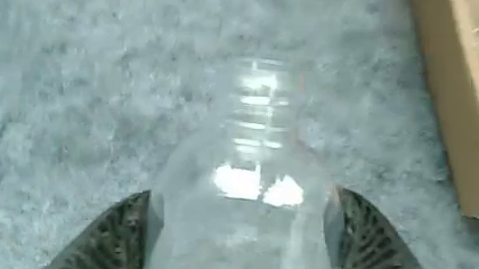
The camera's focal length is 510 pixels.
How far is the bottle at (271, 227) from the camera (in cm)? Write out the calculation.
True span ~ 4.3 cm
Endpoints: (147, 216), (340, 234)
Apparent span = sqrt((340 - 147)**2 + (234 - 216)**2) = 194 px
Depth = focal length * true span / apparent span = 510 * 4.3 / 194 = 11.3 cm
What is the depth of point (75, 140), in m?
0.222
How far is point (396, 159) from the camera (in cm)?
22.5
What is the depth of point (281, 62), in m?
0.229
